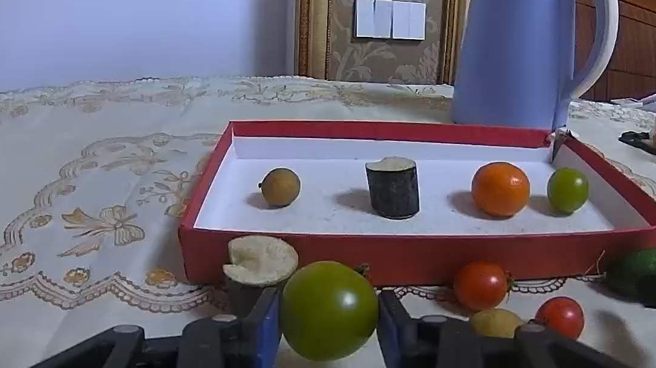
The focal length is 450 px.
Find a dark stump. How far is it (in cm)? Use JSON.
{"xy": [393, 188], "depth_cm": 29.2}
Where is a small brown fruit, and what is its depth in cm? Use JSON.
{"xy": [281, 187], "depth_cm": 29.9}
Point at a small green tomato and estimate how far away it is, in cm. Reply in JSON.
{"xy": [568, 190], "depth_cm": 30.5}
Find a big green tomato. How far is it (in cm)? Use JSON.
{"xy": [329, 312], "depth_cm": 13.1}
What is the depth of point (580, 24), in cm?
104.3
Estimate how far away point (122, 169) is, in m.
0.357
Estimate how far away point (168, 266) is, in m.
0.237
